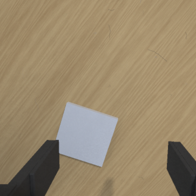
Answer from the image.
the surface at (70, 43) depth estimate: 25.2 cm
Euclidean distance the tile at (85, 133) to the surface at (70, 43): 11.4 cm
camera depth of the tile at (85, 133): 26.1 cm
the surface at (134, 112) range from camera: 25.6 cm
